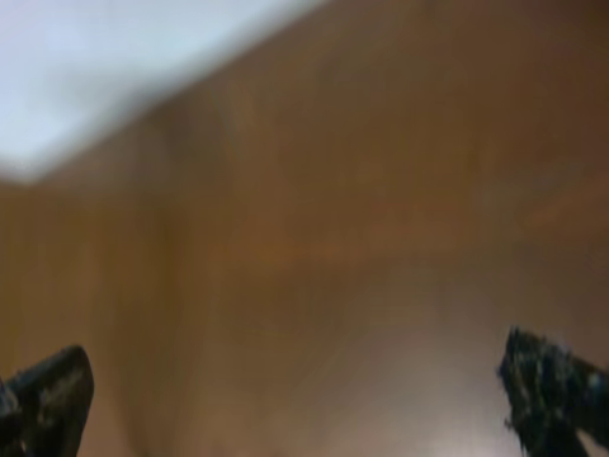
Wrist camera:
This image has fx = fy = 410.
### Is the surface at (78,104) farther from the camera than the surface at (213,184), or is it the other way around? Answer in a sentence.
Measured from the camera, the farther of the surface at (78,104) and the surface at (213,184) is the surface at (78,104).

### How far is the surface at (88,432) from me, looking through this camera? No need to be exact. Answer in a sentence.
The camera sees the surface at (88,432) at a depth of 707 mm.

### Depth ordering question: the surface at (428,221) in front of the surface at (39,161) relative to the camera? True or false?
True

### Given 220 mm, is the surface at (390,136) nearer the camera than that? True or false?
False

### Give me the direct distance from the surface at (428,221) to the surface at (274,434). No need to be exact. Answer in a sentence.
Going straight from the surface at (428,221) to the surface at (274,434) covers 306 mm.

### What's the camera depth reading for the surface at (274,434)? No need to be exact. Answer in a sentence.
The camera is separated from the surface at (274,434) by 486 mm.

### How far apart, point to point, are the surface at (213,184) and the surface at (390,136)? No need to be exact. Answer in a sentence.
Measured point to point, the surface at (213,184) and the surface at (390,136) are 265 mm apart.

